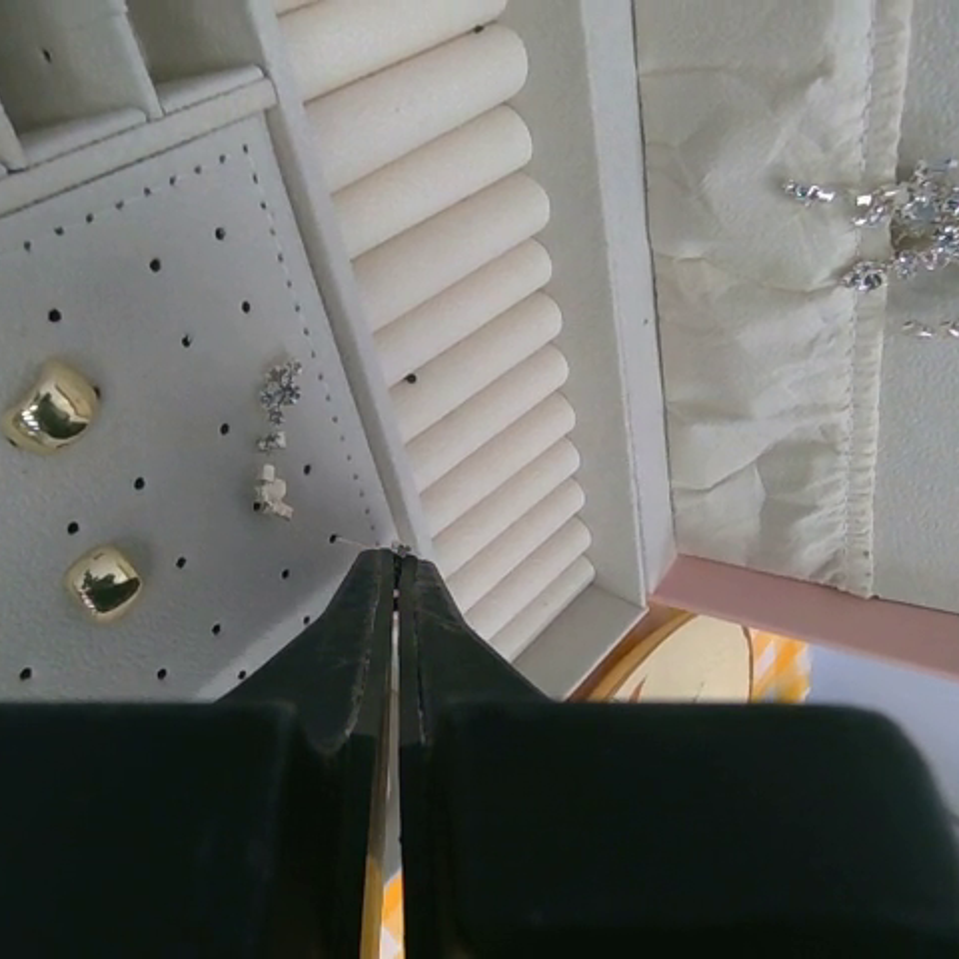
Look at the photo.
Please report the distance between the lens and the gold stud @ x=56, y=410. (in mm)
Roughly 105 millimeters.
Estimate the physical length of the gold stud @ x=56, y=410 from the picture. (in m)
0.012 meters.
